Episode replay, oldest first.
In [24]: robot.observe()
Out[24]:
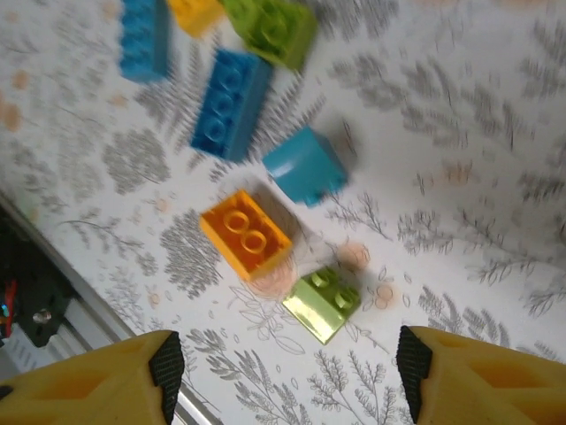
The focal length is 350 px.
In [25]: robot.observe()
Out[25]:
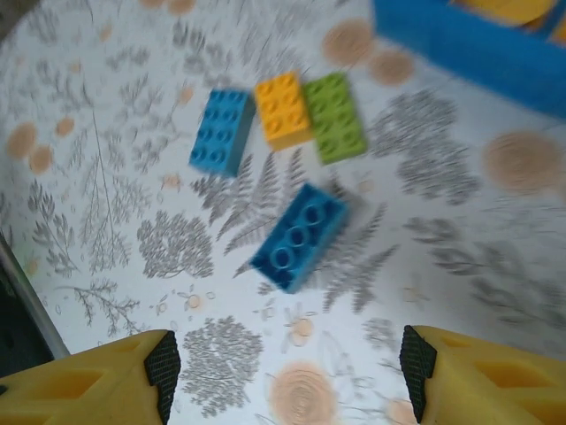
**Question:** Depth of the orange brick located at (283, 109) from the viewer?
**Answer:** Maybe 241mm.

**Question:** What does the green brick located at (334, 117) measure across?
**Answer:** It's about 33mm across.

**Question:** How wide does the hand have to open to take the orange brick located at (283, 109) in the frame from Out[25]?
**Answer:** It measures about 33mm.

